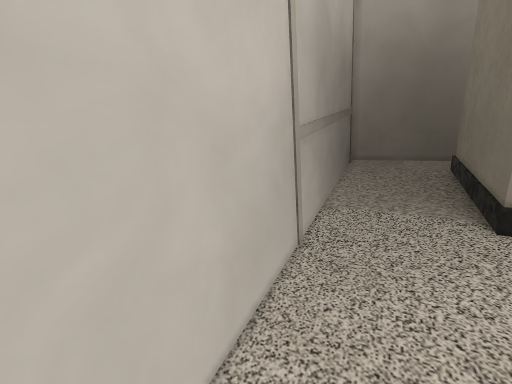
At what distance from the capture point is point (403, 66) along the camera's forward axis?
7.982 ft

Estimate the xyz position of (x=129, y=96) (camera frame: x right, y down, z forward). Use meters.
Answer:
(-0.198, -0.150, 0.419)

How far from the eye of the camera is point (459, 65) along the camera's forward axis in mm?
2263

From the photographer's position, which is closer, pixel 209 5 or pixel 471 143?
pixel 209 5

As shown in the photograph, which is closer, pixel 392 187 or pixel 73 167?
pixel 73 167

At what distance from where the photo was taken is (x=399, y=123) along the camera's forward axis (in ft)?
8.490

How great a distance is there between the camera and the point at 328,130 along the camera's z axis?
1749mm

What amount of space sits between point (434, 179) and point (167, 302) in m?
2.175

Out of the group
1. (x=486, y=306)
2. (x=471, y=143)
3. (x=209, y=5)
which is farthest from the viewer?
(x=471, y=143)

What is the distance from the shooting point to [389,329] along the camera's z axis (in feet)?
2.572

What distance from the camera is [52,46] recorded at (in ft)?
1.055

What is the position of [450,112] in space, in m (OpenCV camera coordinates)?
(1.736, -0.709, 2.389)

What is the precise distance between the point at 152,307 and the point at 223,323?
0.288 m

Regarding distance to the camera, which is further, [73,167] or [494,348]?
[494,348]

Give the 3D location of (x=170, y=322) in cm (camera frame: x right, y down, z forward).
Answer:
(-17.1, 26.1, 53.5)

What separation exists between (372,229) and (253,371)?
3.099ft

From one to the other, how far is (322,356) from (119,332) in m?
0.538

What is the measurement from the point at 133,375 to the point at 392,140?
2824mm

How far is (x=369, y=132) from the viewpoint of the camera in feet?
8.951

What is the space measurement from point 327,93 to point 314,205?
27.66 inches

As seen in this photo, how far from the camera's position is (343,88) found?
2.154 meters

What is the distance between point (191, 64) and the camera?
0.541 m

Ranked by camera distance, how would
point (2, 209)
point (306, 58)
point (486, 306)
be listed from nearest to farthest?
1. point (2, 209)
2. point (486, 306)
3. point (306, 58)
